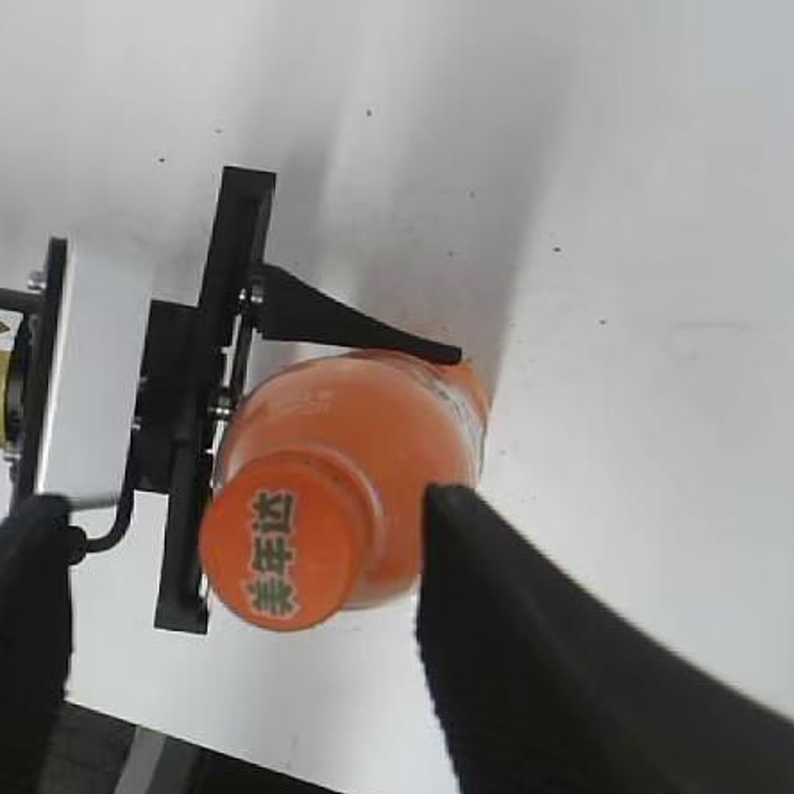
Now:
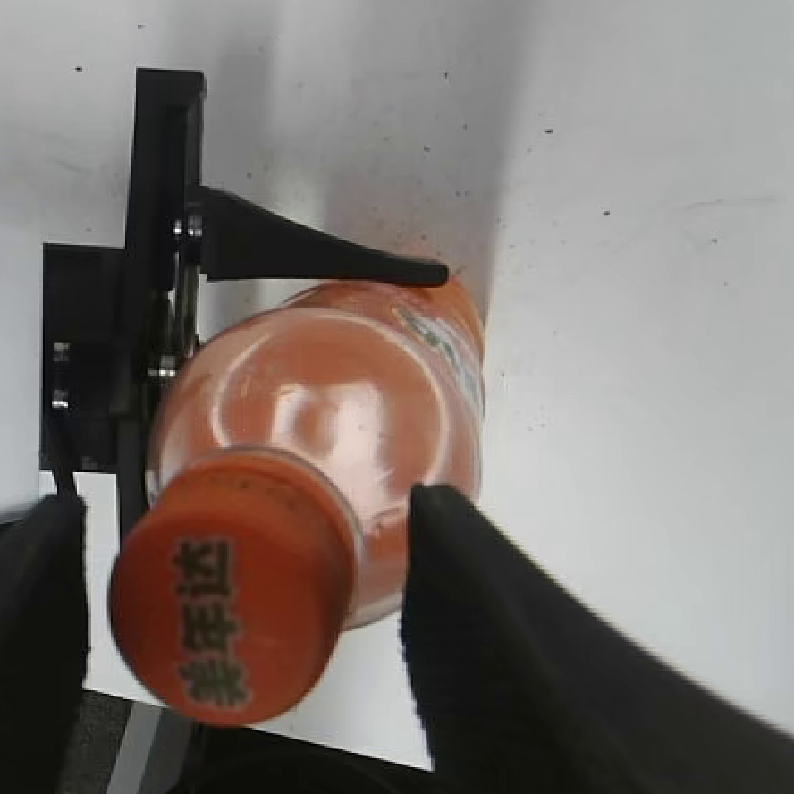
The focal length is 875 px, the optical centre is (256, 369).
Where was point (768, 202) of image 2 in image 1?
[740, 327]
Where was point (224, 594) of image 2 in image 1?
[286, 532]
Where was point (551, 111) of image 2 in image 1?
[560, 232]
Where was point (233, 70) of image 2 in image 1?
[294, 174]
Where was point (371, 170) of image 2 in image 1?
[402, 267]
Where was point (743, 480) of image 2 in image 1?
[709, 567]
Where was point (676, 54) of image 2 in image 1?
[668, 196]
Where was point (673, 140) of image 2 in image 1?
[661, 267]
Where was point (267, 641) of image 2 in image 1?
[313, 568]
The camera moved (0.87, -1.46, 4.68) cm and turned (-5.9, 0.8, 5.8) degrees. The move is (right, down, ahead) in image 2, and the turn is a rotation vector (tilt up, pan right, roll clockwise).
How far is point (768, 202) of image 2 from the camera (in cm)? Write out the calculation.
Same point in image 1: (740, 327)
Lens distortion: small
With the camera's turn undone = (740, 327) rotated by (5.9, -0.8, -5.8) degrees = (719, 188)
Shift in x = 719 - 768 = -49 px
Pixels from centre = 719 - 256 = 463 px
Depth = (focal length * move right - pixels from centre * move ahead) / shift = (875 * 0.87 - 463 * 4.68) / (-49) = (761.25 - 2166.84) / (-49) = -1405.59 / (-49) = 28.7 cm
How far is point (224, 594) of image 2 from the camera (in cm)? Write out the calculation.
Same point in image 1: (286, 532)
Lens distortion: small
With the camera's turn undone = (286, 532) rotated by (5.9, -0.8, -5.8) degrees = (285, 437)
Shift in y = 437 - 594 = -157 px
Pixels from centre = 437 - 369 = 68 px
Depth = (focal length * move down - pixels from centre * move ahead) / shift = (875 * (-1.46) - 68 * 4.68) / (-157) = (-1277.5 - 318.24) / (-157) = -1595.74 / (-157) = 10.2 cm
